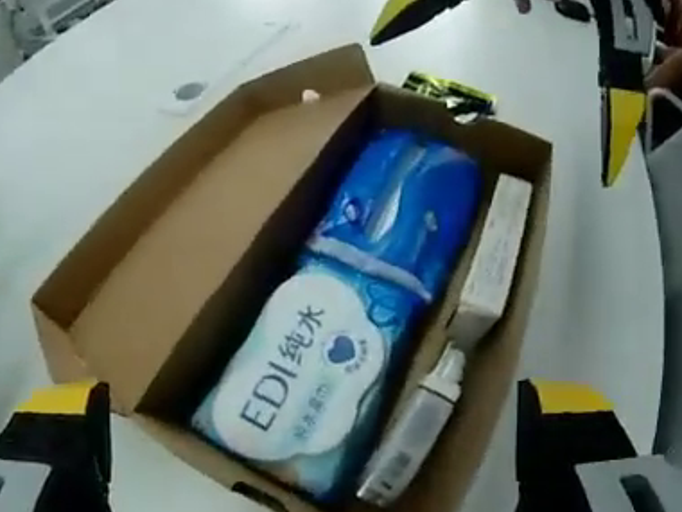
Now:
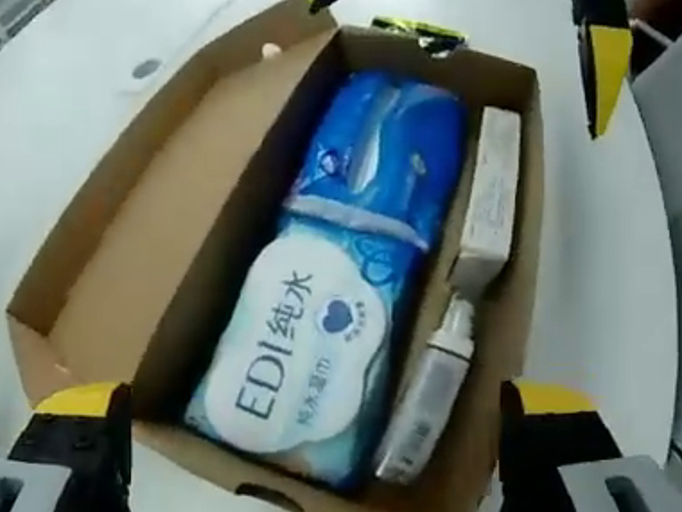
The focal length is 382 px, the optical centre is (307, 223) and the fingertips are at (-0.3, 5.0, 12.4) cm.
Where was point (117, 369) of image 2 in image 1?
[136, 369]
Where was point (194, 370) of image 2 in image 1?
[206, 380]
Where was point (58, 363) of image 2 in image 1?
[77, 356]
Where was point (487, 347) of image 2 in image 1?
[472, 394]
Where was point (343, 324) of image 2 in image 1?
[346, 357]
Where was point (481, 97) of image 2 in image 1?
[498, 164]
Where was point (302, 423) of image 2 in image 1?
[298, 437]
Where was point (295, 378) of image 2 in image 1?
[297, 398]
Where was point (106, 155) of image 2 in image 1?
[144, 172]
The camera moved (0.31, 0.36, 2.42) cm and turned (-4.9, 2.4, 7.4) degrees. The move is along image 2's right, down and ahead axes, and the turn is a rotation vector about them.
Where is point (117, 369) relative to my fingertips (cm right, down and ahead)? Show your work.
In image 1: (136, 369)
Lens distortion: too large to triangulate
Estimated depth ~ 15.6 cm
Right of the camera ~ -9.0 cm
Down from the camera ~ 6.9 cm
From the fingertips = (right, down, depth) - fingertips = (-9.0, 6.9, 15.6) - (-0.3, 5.0, 12.4) = (-8.7, 1.9, 3.2) cm
Between the fingers? no
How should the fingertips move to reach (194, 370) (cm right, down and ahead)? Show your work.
In image 1: (206, 380)
Lens distortion: too large to triangulate
Estimated depth ~ 18.4 cm
Right of the camera ~ -5.9 cm
Down from the camera ~ 7.7 cm
From the fingertips = (right, down, depth) - fingertips = (-5.9, 7.7, 18.4) - (-0.3, 5.0, 12.4) = (-5.6, 2.7, 6.0) cm
Between the fingers? no
